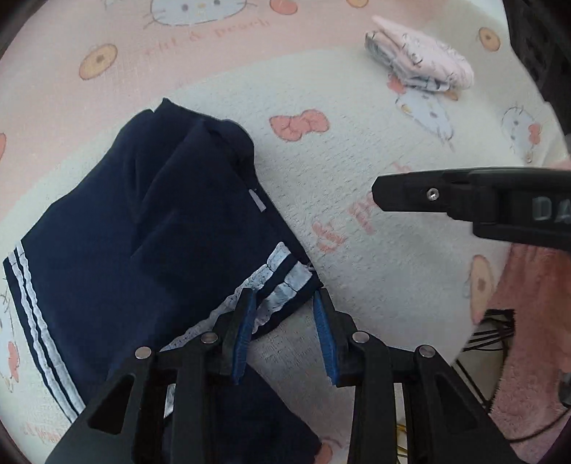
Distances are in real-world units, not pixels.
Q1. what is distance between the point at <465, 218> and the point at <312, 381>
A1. ~0.139 meters

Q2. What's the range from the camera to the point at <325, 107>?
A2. ~0.217 meters

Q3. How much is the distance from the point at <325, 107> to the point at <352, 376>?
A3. ~0.241 meters

